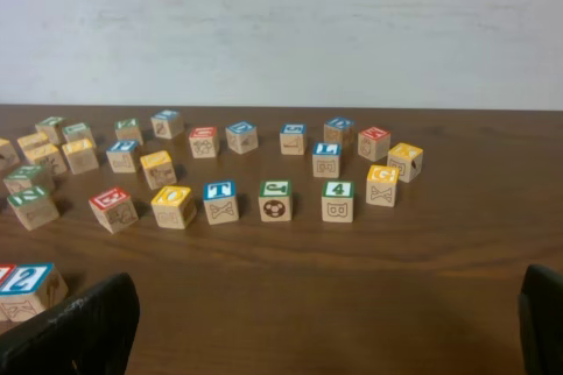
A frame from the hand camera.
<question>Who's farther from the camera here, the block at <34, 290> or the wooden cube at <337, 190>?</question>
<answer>wooden cube</answer>
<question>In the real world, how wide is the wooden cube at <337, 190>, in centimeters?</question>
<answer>3.0</answer>
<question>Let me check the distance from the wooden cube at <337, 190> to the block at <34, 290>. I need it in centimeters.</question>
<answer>25.2</answer>
